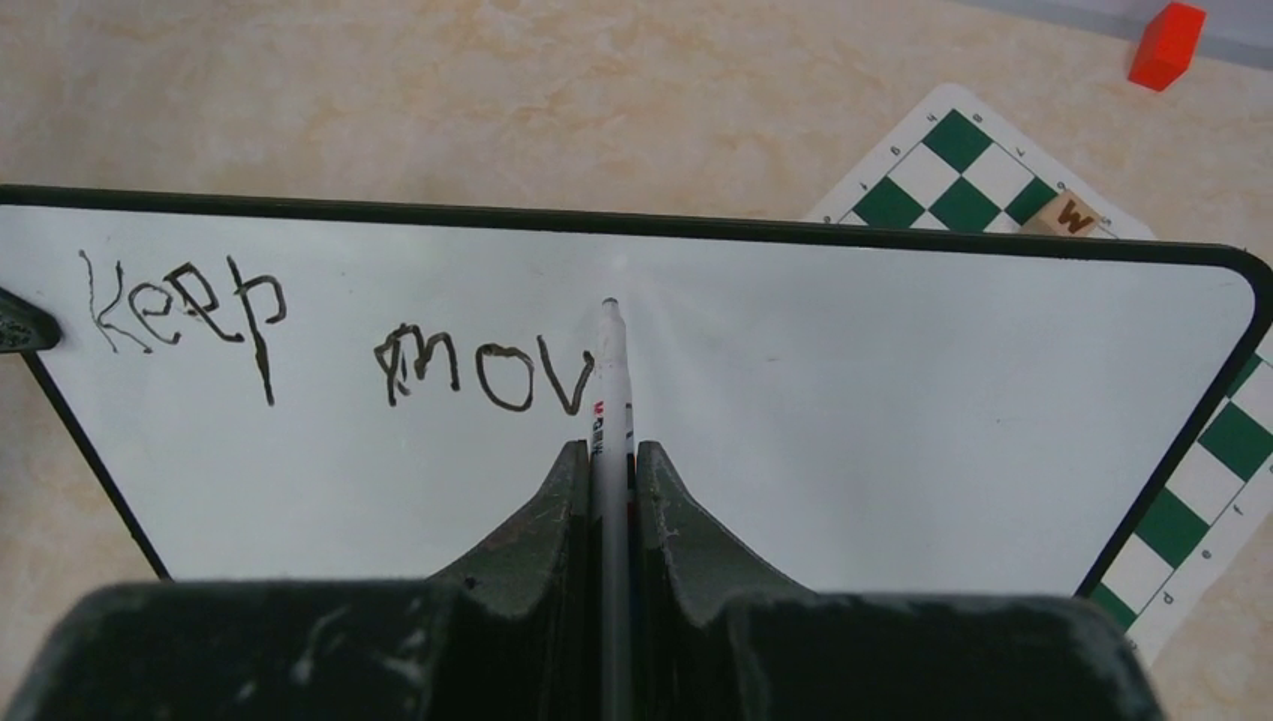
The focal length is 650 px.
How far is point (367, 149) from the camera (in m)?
0.465
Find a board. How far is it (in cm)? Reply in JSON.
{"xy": [952, 138], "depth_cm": 45.8}
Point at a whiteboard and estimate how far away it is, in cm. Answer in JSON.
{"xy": [916, 394], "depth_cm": 22.0}
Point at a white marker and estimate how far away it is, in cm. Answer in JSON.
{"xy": [611, 338], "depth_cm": 17.9}
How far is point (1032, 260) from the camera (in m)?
0.191
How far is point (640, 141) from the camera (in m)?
0.462
